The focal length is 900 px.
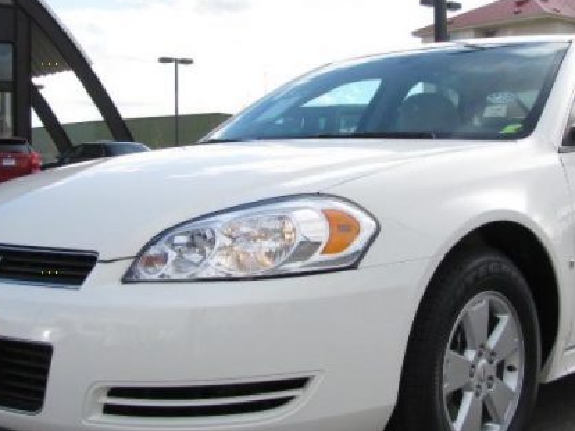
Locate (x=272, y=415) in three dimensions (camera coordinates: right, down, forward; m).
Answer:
(-0.04, 0.53, 2.40)

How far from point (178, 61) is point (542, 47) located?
109 ft

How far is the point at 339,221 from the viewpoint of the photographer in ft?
8.21

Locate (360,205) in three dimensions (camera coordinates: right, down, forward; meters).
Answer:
(0.21, -0.03, 2.55)

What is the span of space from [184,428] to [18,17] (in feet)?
92.4

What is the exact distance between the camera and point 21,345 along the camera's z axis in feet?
8.21

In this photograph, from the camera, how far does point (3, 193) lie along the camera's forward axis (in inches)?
125

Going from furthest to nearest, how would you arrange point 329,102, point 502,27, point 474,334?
point 502,27
point 329,102
point 474,334

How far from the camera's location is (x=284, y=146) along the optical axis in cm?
339

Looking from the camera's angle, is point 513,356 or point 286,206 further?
point 513,356

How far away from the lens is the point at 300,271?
2.41 m

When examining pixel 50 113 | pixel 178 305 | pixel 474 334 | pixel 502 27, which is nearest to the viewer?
pixel 178 305

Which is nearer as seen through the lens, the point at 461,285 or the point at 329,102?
the point at 461,285

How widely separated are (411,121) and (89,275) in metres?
1.65

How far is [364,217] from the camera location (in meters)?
2.54

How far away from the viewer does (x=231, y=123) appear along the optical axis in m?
4.27

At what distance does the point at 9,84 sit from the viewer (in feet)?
93.3

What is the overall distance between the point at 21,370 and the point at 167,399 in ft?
1.46

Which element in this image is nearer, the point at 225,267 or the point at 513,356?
the point at 225,267

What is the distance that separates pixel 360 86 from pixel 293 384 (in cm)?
193

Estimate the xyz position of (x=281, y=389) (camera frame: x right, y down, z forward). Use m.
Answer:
(-0.02, 0.47, 2.41)

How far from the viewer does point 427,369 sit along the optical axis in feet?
8.48

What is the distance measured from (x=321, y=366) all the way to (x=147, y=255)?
558mm
